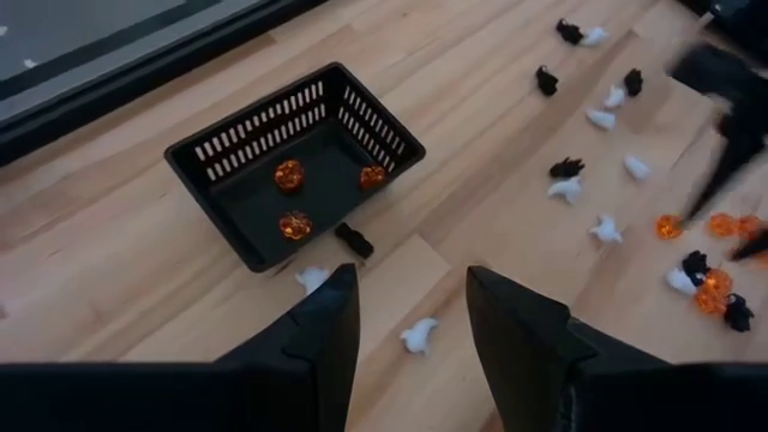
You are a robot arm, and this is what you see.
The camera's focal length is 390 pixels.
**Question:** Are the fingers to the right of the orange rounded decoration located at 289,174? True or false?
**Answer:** true

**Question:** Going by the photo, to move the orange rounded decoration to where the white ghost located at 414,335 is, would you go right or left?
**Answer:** right

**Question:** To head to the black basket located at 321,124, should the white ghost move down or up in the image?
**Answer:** up

